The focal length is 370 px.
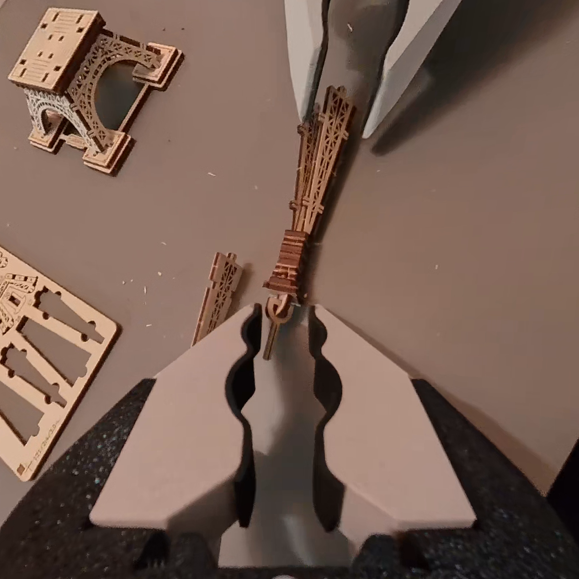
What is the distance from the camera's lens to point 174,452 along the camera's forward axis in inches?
2.80

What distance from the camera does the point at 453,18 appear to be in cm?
18.7

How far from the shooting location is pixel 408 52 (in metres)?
0.147

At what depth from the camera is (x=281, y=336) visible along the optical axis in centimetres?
15.7

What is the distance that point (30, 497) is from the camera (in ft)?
0.201

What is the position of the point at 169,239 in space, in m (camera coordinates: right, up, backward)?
(-0.062, 0.024, -0.196)

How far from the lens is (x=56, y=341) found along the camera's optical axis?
197mm

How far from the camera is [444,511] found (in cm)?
6.0

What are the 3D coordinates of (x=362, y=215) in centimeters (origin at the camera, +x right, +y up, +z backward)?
(3.1, 3.0, -16.6)

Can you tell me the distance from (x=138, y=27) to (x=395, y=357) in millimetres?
269

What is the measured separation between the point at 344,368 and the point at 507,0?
18.3cm

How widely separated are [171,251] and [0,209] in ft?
0.480

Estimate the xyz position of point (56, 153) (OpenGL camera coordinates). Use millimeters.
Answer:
(-149, 84, -252)

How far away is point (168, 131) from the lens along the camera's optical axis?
0.224 meters

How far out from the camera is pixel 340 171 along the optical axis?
0.583ft
